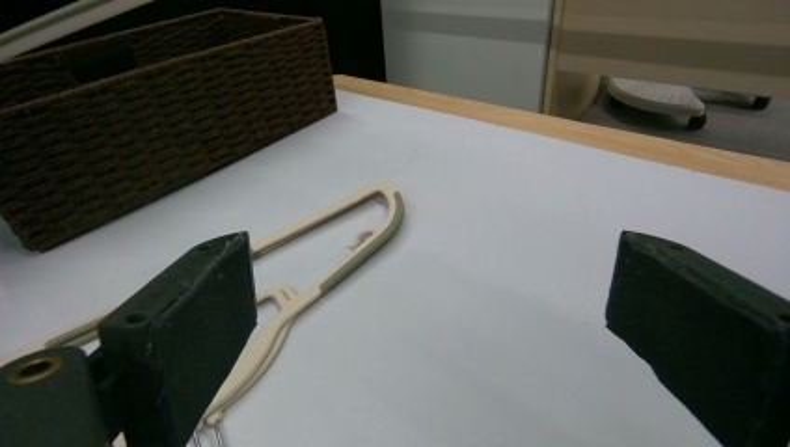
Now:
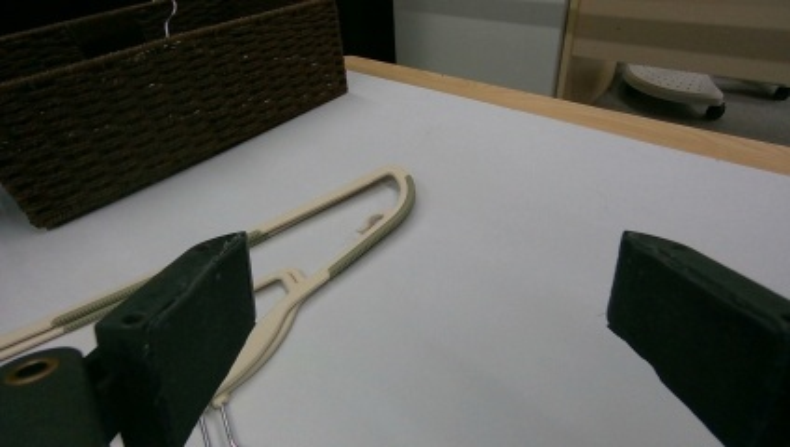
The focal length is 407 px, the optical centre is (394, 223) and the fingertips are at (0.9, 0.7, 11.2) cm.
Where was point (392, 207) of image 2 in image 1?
[381, 223]
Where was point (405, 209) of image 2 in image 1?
[394, 225]
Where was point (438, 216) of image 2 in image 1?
[427, 232]
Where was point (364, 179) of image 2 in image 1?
[354, 196]
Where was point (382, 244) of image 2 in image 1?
[373, 260]
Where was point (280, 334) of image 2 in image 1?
[272, 351]
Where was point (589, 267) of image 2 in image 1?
[576, 277]
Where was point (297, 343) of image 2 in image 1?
[289, 359]
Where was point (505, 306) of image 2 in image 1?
[496, 317]
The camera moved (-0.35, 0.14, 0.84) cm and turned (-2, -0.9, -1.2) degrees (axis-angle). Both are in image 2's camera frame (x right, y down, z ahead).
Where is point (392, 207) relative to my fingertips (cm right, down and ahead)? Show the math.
Same point in image 1: (381, 223)
Lens distortion: small
With the camera's turn undone = (381, 223) rotated by (2, 0.9, 1.2) degrees = (388, 209)
Disparity in x = 388 - 392 = -4 px, too small to triangulate
Estimated depth ~ 34.3 cm
Right of the camera = (x - centre x) * depth / focal length = (392 - 394) * 34.3 / 407 = -0.2 cm
Down from the camera = (y - centre y) * depth / focal length = (207 - 223) * 34.3 / 407 = -1.3 cm
Offset = (right, down, depth) - fingertips = (-0.2, -1.3, 34.3) - (0.9, 0.7, 11.2) = (-1.1, -2.0, 23.1) cm
Between the fingers? no
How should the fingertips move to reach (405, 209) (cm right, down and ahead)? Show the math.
Same point in image 1: (394, 225)
Lens distortion: small
With the camera's turn undone = (394, 225) rotated by (2, 0.9, 1.2) degrees = (401, 211)
Disparity in x = 401 - 405 = -4 px, too small to triangulate
Estimated depth ~ 32.9 cm
Right of the camera = (x - centre x) * depth / focal length = (405 - 394) * 32.9 / 407 = 0.9 cm
Down from the camera = (y - centre y) * depth / focal length = (209 - 223) * 32.9 / 407 = -1.1 cm
Offset = (right, down, depth) - fingertips = (0.9, -1.1, 32.9) - (0.9, 0.7, 11.2) = (0.0, -1.8, 21.7) cm
Between the fingers? no
